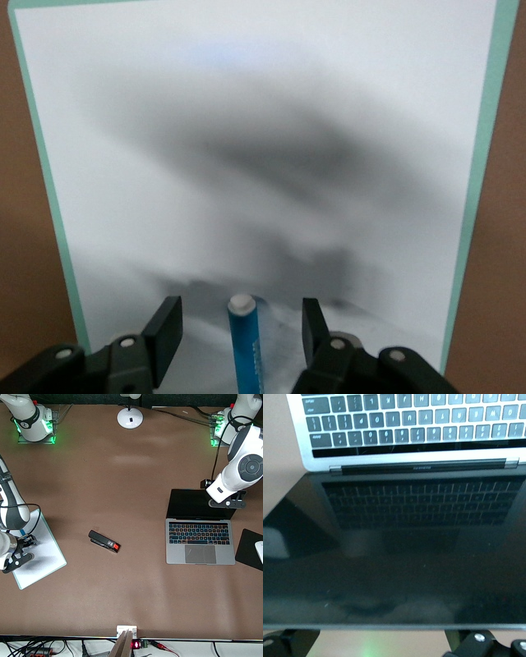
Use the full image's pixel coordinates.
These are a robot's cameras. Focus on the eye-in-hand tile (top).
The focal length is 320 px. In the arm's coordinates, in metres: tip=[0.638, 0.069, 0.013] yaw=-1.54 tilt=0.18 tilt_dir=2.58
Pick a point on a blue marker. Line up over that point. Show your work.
Blue marker: pixel (244, 349)
Spot straight below the gripper: (245, 309)
Gap right in the picture ~ -0.002 m
Gap up in the picture ~ -0.023 m
Picture right, in the arm's axes = (cos(yaw), sin(yaw)) = (cos(-1.54), sin(-1.54)) = (0.031, -1.000)
Picture up, in the arm's axes = (-sin(yaw), cos(yaw)) = (1.000, 0.031)
Move = gap right * picture right + gap up * picture up = -0.002 * (0.031, -1.000) + (-0.023) * (1.000, 0.031) = (-0.023, 0.001) m
New position = tip + move = (0.638, 0.069) + (-0.023, 0.001) = (0.615, 0.070) m
Length of the move = sqrt((-0.023)**2 + 0.001**2) = 0.023 m
Lined up to begin with (within 0.02 m)? 0.023 >= 0.02, so no
